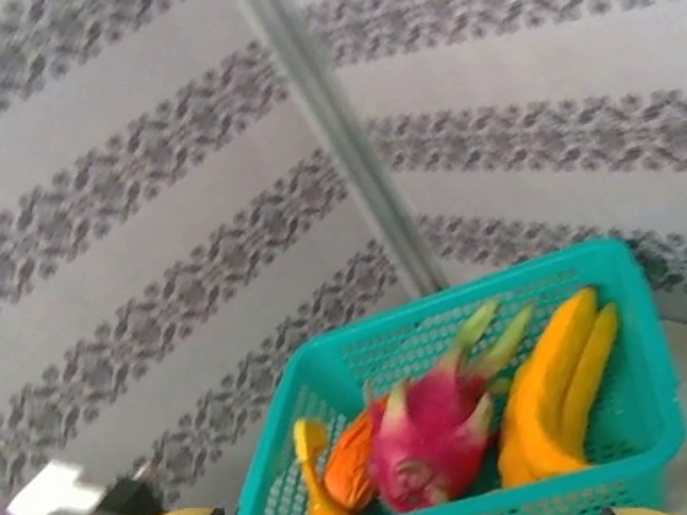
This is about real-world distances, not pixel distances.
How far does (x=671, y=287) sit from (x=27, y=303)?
585mm

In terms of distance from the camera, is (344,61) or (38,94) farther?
(344,61)

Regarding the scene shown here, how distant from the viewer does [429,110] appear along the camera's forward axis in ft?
2.295

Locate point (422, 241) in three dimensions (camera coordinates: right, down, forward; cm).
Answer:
(9.9, -2.0, 86.9)

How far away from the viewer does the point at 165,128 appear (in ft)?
2.327

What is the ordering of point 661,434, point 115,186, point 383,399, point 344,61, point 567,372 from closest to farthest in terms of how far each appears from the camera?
point 661,434 → point 567,372 → point 383,399 → point 115,186 → point 344,61

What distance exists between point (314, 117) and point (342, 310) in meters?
0.230

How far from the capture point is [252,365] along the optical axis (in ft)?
2.584

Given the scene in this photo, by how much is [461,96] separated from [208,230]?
29.4 cm

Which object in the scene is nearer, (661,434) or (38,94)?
(661,434)

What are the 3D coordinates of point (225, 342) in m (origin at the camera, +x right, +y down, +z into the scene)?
(-0.126, 0.092, 0.767)

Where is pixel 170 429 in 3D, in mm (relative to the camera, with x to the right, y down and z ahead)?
(-179, 180, 741)

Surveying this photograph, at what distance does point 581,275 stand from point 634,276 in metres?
0.072

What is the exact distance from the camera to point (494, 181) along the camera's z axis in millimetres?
696

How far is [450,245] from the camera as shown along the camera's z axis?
834 mm

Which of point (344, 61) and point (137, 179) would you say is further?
point (344, 61)

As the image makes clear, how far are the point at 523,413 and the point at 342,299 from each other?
0.341 m

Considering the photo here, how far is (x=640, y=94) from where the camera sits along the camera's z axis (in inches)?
19.85

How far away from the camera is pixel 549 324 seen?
1.954ft

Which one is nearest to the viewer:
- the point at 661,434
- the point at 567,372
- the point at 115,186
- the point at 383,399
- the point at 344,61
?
the point at 661,434

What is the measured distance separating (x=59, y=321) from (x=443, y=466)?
0.380m

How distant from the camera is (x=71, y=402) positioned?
2.240 ft

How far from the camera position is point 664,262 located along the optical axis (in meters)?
0.594
